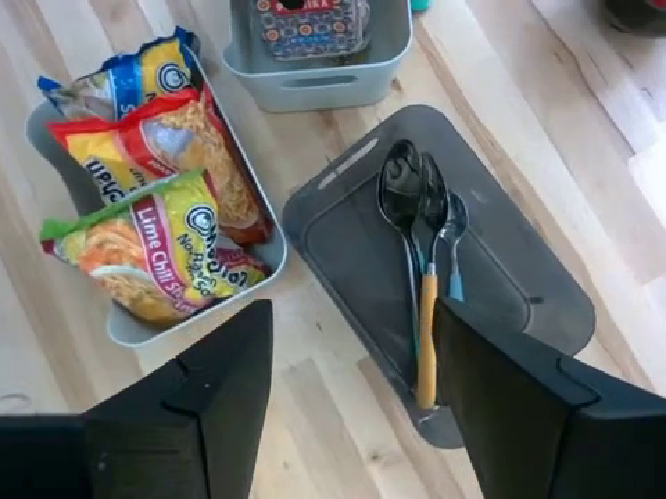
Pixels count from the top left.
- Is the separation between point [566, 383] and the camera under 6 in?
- yep
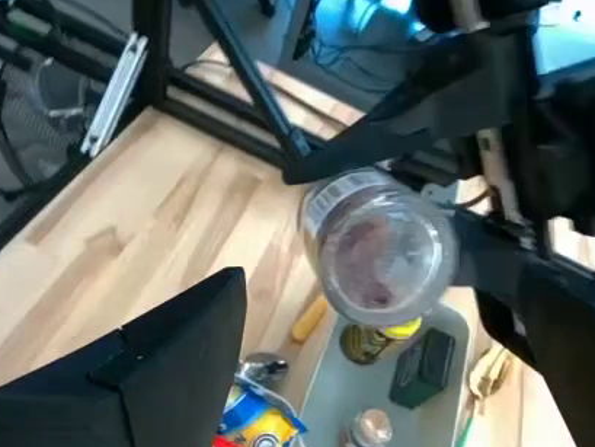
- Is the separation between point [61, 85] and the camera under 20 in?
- nope
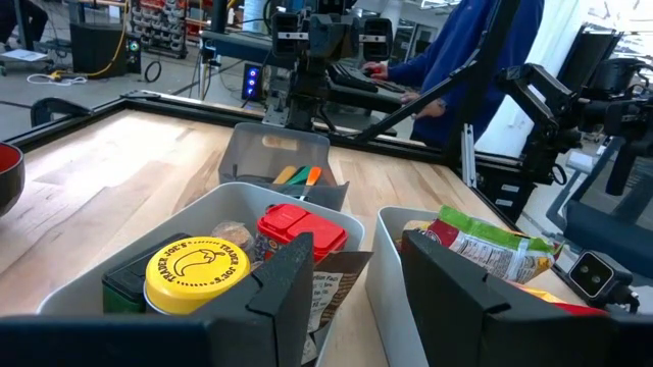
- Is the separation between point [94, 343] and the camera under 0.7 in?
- nope
